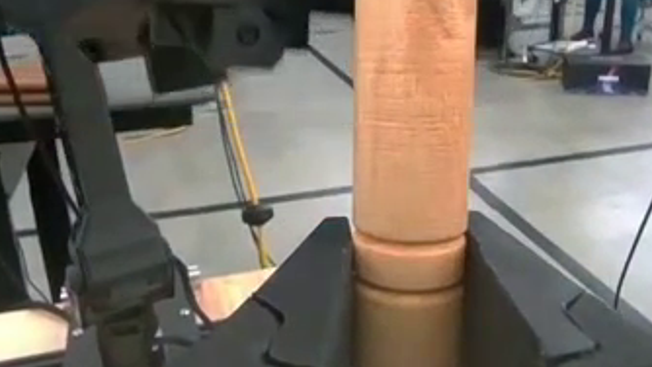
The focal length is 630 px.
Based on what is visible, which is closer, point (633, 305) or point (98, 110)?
point (98, 110)

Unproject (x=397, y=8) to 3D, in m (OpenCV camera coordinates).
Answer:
(0.010, -0.024, 0.085)

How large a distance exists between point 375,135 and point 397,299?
24mm

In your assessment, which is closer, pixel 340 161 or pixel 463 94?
pixel 463 94

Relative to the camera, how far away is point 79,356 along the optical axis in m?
0.607

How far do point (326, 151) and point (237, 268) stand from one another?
1230 mm

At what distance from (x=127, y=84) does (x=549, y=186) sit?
7.821 feet

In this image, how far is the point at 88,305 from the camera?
542mm

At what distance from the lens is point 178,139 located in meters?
3.642

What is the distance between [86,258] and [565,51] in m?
4.540

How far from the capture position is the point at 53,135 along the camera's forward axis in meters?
0.951

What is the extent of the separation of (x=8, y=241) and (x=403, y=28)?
3.562ft

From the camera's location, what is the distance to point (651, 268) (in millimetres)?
2334

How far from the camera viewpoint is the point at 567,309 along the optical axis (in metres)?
0.072

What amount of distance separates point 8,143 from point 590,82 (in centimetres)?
407.3

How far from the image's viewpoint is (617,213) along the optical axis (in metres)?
2.716

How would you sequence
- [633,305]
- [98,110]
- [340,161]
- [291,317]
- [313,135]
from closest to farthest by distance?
[291,317] < [98,110] < [633,305] < [340,161] < [313,135]

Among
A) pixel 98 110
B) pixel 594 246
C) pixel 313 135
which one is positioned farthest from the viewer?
pixel 313 135

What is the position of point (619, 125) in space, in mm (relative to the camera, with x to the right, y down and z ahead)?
(1736, -342, 3675)

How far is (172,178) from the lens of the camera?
315.9 cm

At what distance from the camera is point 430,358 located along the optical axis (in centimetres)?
9.4

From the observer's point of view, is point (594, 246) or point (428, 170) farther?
point (594, 246)

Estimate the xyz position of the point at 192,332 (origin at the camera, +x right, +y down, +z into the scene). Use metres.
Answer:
(-0.125, 0.139, 0.610)
